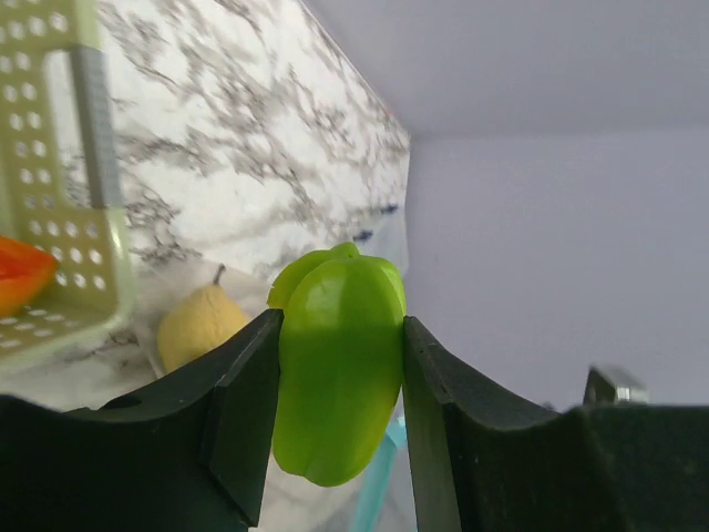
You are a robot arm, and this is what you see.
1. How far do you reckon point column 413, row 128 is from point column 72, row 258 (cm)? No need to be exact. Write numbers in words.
seventy-seven centimetres
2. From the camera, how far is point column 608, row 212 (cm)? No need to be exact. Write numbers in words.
eighty centimetres
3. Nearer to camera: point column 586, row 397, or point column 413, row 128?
point column 586, row 397
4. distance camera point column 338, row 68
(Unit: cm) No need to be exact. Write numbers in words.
sixty-two centimetres
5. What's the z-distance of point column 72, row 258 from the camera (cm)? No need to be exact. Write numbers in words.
twenty-five centimetres
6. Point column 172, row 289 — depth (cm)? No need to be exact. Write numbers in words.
thirty-eight centimetres
